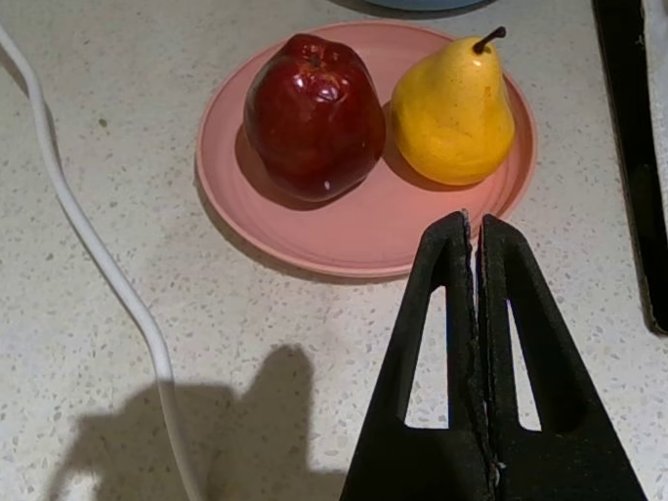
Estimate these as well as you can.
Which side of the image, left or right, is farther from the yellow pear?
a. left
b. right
a. left
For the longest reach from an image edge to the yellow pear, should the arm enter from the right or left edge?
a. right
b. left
b. left
